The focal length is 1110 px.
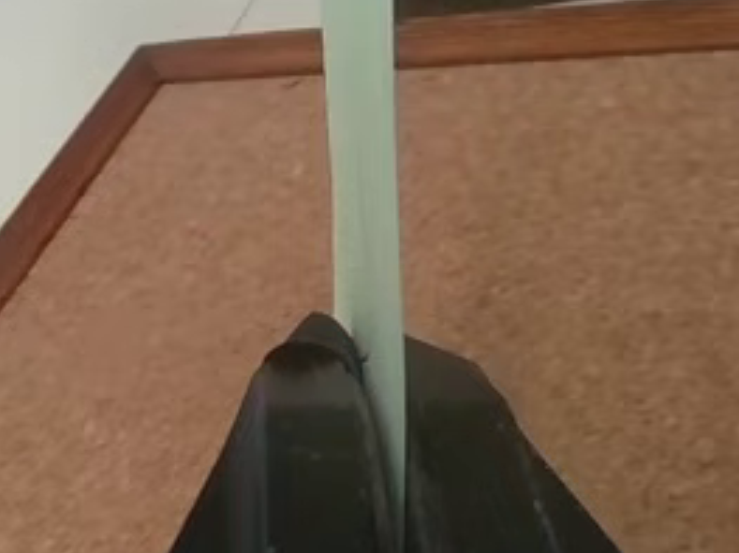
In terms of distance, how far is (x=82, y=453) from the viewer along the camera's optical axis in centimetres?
21.7

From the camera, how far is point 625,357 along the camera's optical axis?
0.629 feet

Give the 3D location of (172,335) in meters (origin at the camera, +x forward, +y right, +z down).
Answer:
(0.234, -0.042, 0.013)

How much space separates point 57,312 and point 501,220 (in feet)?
0.34

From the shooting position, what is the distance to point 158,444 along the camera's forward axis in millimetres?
212

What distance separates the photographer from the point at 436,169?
0.801 feet

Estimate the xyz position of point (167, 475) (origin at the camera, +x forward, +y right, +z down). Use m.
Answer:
(0.206, -0.038, 0.038)

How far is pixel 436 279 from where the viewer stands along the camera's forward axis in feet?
0.72

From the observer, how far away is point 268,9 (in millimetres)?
343

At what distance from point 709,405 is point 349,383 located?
0.11 m

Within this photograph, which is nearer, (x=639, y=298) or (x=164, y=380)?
(x=639, y=298)

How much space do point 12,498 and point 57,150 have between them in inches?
5.42

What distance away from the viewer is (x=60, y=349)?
0.24 meters

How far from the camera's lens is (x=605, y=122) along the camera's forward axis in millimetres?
236

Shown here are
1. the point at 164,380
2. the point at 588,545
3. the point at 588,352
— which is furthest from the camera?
the point at 164,380

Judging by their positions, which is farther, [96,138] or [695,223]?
[96,138]

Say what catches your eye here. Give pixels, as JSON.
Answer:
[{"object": "thin pale green square note", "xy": [355, 155]}]
